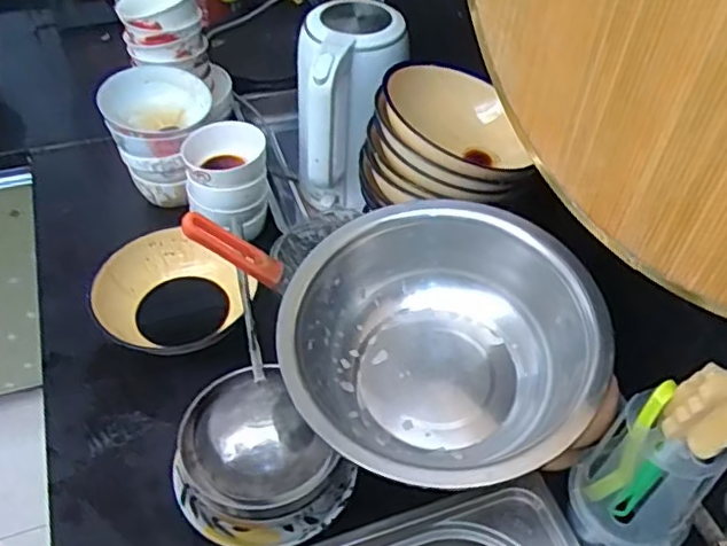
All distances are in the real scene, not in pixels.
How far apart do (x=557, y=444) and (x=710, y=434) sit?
0.406 ft

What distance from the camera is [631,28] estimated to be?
0.408 m

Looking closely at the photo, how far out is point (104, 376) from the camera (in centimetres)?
81.1

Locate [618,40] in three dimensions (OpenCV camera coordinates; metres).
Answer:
(0.158, -0.144, 0.419)

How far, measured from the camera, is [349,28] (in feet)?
2.774

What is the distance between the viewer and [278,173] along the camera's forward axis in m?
1.106

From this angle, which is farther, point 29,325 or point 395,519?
point 29,325

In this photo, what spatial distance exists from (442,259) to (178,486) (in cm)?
34.1

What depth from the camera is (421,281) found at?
699 mm

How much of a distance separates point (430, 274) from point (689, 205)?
30.6 cm

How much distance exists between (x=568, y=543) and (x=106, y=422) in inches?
20.21

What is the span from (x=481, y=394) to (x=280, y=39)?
0.774 m

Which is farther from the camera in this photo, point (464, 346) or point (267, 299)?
point (267, 299)

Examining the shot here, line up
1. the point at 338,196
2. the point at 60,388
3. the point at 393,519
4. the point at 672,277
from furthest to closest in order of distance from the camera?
the point at 338,196, the point at 60,388, the point at 393,519, the point at 672,277

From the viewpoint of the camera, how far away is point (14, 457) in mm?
1489

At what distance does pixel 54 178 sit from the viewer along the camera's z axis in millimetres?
1153

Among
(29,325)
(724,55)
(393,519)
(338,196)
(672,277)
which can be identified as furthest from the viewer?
(29,325)

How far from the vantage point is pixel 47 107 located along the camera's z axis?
1479 mm

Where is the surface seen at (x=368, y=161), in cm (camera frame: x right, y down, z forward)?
(0.6, -12.4, 75.2)

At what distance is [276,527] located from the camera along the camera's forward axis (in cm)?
65.4

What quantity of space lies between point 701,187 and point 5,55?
57.23 inches

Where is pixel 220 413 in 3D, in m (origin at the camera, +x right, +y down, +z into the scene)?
(-0.140, 0.137, 0.663)

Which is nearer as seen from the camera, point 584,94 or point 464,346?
point 584,94
